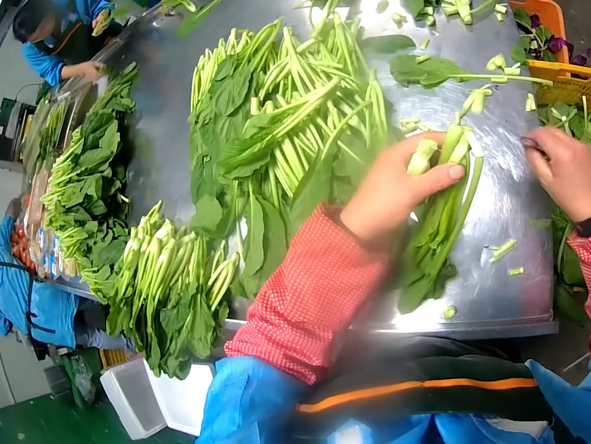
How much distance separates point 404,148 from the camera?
10.58 inches

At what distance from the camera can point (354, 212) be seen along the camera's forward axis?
0.282 m

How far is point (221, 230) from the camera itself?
0.639m

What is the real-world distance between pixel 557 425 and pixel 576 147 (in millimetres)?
273

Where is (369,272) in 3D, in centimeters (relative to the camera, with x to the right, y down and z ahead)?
(6.9, 4.7, 28.0)

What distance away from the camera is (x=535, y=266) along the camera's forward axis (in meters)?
0.396

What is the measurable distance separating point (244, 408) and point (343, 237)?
0.184m

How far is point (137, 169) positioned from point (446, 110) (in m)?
0.888

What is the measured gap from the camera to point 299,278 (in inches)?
11.38

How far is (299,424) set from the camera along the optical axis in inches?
9.09

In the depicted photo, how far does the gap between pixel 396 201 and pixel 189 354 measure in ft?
1.930

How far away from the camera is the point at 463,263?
0.461 m

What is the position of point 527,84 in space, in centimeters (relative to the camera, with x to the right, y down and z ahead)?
(41.1, -27.2, 41.2)

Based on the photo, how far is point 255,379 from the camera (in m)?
0.282

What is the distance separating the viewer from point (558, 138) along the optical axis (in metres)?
0.227

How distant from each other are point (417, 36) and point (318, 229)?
0.491 m

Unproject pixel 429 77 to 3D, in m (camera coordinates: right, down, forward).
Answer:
(0.231, -0.274, 0.489)
